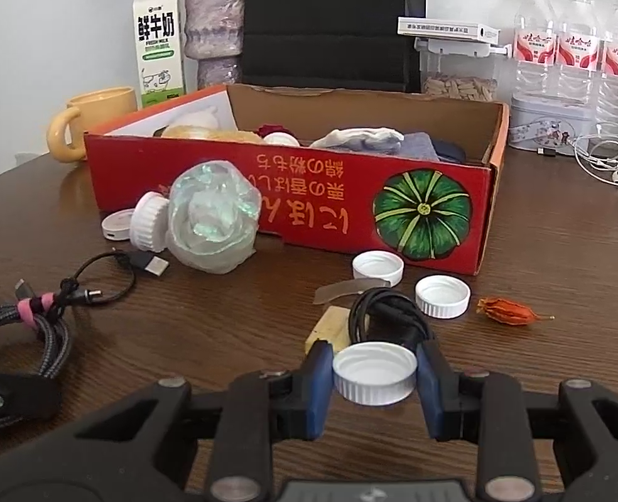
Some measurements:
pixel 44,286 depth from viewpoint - 28.9 cm.
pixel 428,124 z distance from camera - 46.1 cm.
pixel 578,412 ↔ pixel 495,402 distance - 1.6 cm.
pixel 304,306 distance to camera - 25.9 cm.
